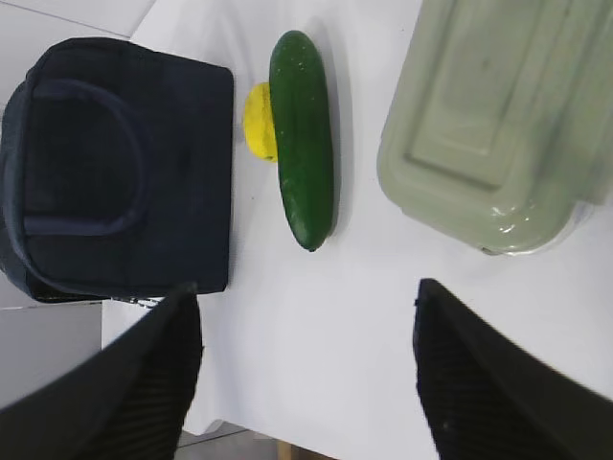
For alignment with the lemon, is a left correction of the hand required? Answer yes or no. Answer: yes
In the eye-in-hand camera, how far vertically is the cucumber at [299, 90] from the gripper's approach line? Give it in mm. Answer: up: 12 mm
Is the gripper to the left of the bag at [116, 148] in the image? Answer yes or no. Answer: no
In gripper-forward terms, how far away is the lemon from the tips? Give it in mm. Answer: approximately 272 mm
How far ahead of the fingertips, in the direction they point, is the bag at [116, 148]? Give it in mm. Answer: approximately 289 mm
How deep is the cucumber relative to the fingertips, in the gripper's pointing direction? Give it in mm. Answer: approximately 253 mm
